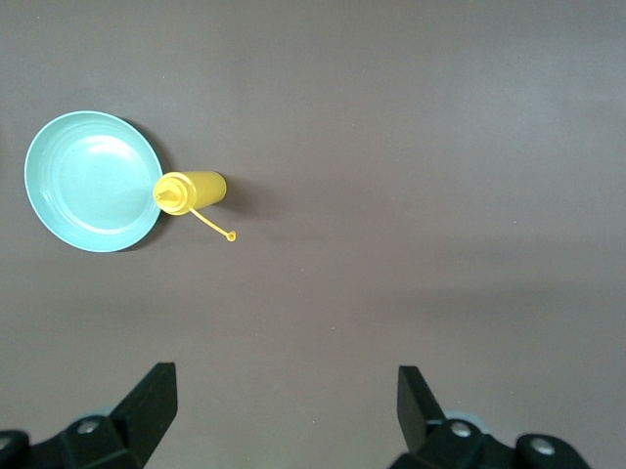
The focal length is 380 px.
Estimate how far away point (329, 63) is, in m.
0.518
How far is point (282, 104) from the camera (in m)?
0.529
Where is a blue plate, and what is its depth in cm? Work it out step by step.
Location: (92, 170)
Opposite edges: (87, 250), (97, 112)
Apparent size = √((97 − 87)² + (250 − 112)²) = 138 px
Real size ≈ 19.7 cm
Depth = focal length × real size ÷ apparent size = 380 × 19.7 ÷ 138 = 54.2 cm
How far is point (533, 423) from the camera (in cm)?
61.9
